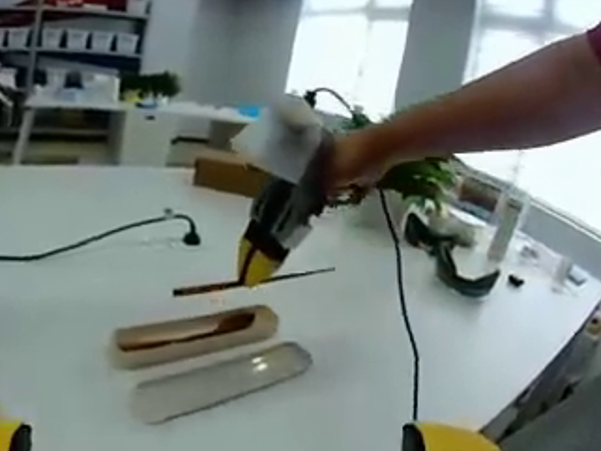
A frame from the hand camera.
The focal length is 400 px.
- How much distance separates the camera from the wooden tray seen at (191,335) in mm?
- 480 mm
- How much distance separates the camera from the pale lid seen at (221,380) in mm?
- 432 mm
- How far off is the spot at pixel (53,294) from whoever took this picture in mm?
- 482 mm
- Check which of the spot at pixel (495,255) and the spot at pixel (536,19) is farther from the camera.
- the spot at pixel (536,19)
